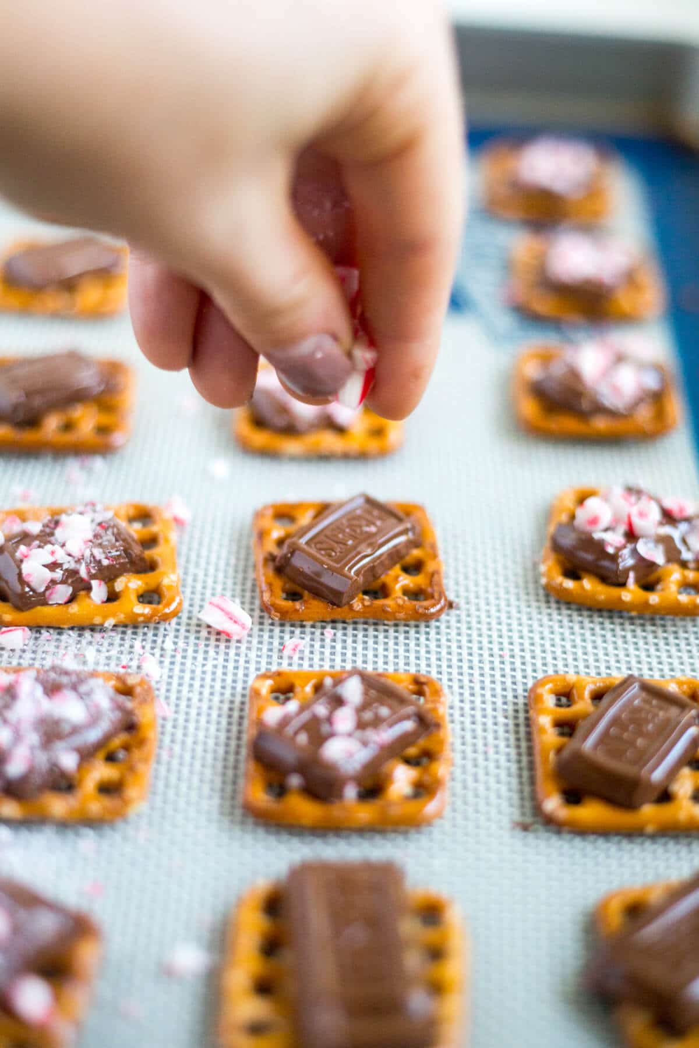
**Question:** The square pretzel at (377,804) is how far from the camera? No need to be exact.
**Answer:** Estimated at 23 centimeters.

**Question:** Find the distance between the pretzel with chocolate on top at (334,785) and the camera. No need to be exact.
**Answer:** The camera is 23 centimeters from the pretzel with chocolate on top at (334,785).

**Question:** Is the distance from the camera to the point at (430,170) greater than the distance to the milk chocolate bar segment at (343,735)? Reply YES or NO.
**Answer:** NO

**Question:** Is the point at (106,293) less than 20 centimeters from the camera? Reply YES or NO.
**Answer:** NO

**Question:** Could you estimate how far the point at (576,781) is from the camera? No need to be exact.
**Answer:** Around 24 centimeters.

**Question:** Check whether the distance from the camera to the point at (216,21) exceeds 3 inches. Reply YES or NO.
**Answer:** YES

